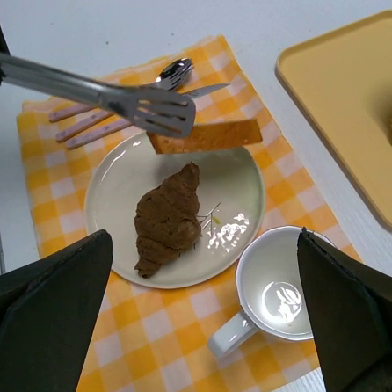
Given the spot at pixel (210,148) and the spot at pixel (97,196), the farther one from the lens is the spot at pixel (97,196).
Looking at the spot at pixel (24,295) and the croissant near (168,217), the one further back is the croissant near (168,217).
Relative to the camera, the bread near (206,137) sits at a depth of 329 mm.
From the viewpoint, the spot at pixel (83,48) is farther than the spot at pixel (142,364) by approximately 234 mm.
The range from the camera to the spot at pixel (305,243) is 137 mm.
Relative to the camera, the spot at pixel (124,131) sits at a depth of 469 mm.
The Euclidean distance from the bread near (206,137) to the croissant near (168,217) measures 86 mm.
